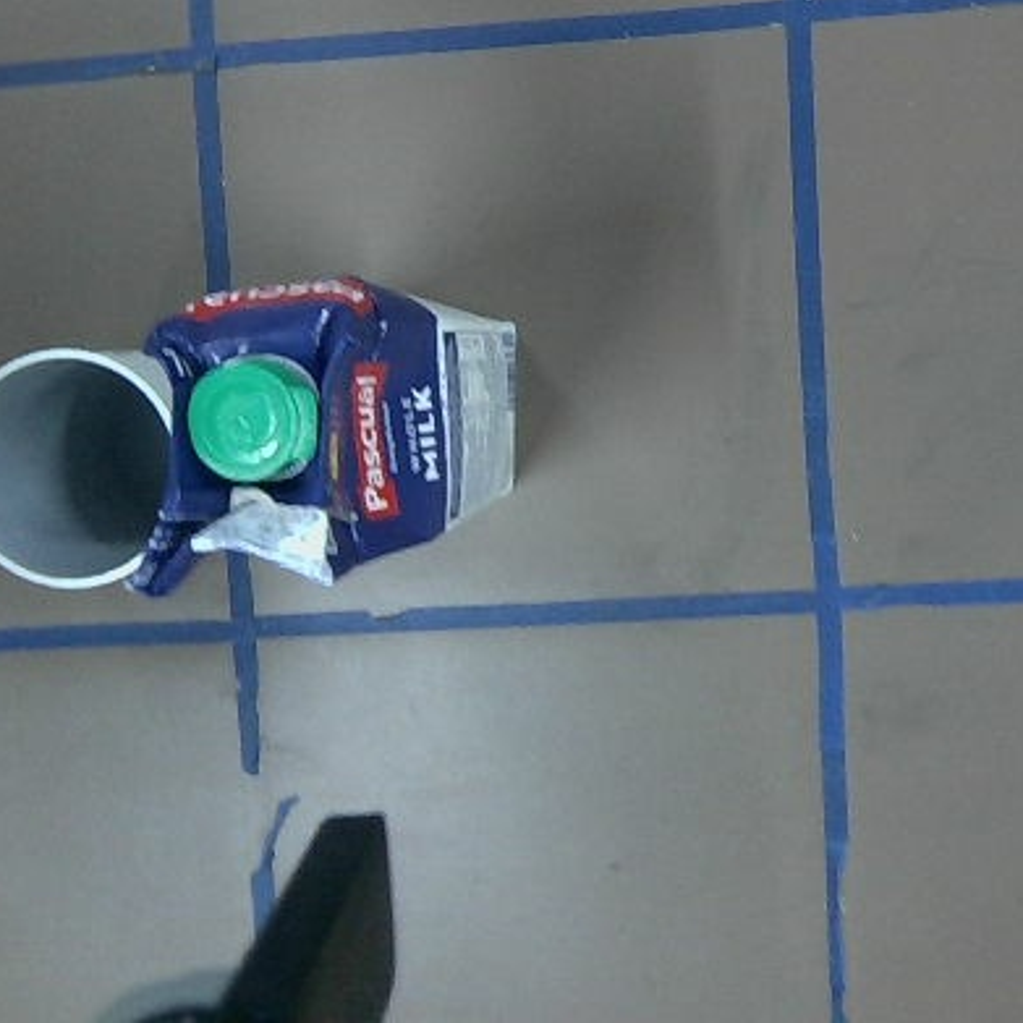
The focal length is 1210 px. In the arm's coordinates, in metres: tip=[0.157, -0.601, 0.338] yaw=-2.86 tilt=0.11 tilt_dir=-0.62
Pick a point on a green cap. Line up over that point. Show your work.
Green cap: at (252, 414)
Spot straight below the gripper: (753, 531)
Error right in the image ≈ -0.126 m
Error up in the image ≈ 0.055 m
Image right, in the arm's axes = (cos(yaw), sin(yaw)) = (cos(-2.86), sin(-2.86)) = (-0.961, -0.278)
Image up, in the arm's axes = (-sin(yaw), cos(yaw)) = (0.278, -0.961)
Move = error right × image right + error up × image up = -0.126 × (-0.961, -0.278) + 0.055 × (0.278, -0.961) = (0.136, -0.018) m
Target = tip + move = (0.157, -0.601) + (0.136, -0.018) = (0.293, -0.619) m
Length of the move = √(0.136² + (-0.018)²) = 0.137 m
Lined up already (within 0.02 m)? 0.137 ≥ 0.02, so no
